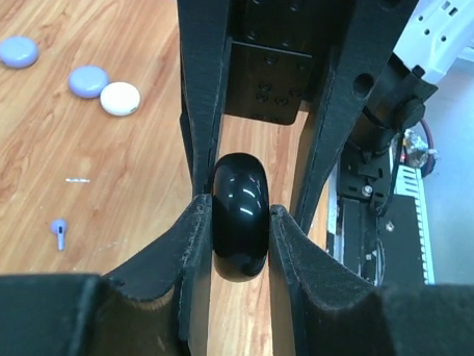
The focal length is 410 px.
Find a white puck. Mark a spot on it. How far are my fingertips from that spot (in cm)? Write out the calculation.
Where the fingertips would meet: at (240, 208), depth ~ 14.9 cm
White puck: at (120, 98), depth ~ 51.6 cm
Ahead = object depth - fingertip depth = 51.6 - 14.9 = 36.7 cm
Right of the fingertips ~ -15.5 cm
Down from the fingertips ~ -9.4 cm
Distance = sqrt(ahead**2 + right**2 + down**2) = sqrt(36.7**2 + (-15.5)**2 + (-9.4)**2) = 40.9 cm
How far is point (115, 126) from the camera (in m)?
0.513
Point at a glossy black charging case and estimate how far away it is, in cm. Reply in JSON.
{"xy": [241, 228], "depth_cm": 13.4}
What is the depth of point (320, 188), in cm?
16.5
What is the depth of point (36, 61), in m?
0.552
